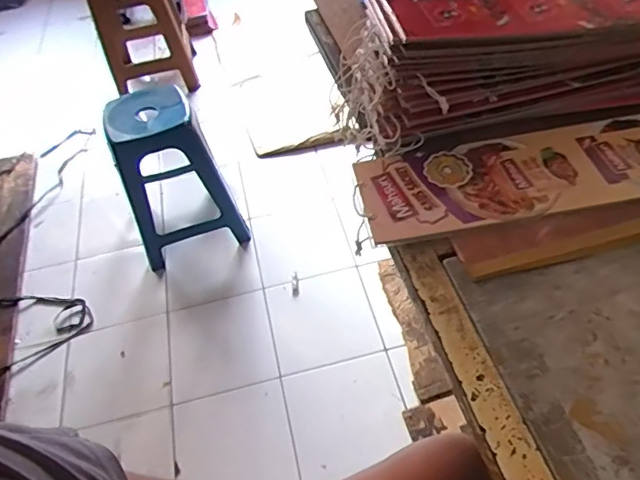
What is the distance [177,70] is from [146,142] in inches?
43.24

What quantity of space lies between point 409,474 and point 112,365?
119.6 cm

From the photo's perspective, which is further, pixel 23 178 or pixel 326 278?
pixel 23 178

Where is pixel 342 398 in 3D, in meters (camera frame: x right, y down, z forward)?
(0.062, 0.429, 1.377)

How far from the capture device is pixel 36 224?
1927 millimetres

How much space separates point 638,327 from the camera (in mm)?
449

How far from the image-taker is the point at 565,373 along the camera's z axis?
0.426 meters

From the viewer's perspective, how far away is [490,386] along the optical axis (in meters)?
0.430

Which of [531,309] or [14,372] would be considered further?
[14,372]

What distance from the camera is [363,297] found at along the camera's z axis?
157.4 centimetres

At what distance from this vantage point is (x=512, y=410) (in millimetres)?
415

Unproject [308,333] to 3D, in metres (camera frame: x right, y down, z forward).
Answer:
(-0.034, 0.281, 1.528)

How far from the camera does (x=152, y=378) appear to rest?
148.0 cm

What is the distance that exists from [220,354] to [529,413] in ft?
3.990

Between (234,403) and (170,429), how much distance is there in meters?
0.183

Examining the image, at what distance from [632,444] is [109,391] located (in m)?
1.396

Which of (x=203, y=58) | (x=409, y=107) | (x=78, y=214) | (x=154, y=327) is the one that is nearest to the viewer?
(x=409, y=107)

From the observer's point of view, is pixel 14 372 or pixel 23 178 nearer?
pixel 14 372

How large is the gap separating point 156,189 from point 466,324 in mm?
1614

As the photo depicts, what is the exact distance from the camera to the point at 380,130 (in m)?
0.616

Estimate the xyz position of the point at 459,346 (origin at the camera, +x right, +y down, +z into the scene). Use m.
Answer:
(0.126, 0.096, 0.456)

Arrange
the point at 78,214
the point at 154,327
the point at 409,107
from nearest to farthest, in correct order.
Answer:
the point at 409,107 < the point at 154,327 < the point at 78,214

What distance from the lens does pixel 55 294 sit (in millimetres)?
1743
